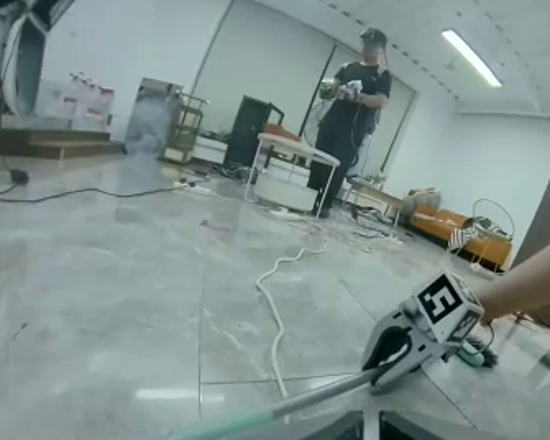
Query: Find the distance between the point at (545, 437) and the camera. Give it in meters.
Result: 0.151 meters
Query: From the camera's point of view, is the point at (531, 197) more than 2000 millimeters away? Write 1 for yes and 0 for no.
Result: 1
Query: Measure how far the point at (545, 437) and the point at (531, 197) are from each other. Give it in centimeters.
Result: 412.6 centimeters
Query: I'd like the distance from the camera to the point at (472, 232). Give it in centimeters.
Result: 283.1 centimeters
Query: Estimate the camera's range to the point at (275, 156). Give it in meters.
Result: 4.241 meters
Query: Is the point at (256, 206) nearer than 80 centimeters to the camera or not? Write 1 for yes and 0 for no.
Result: 0
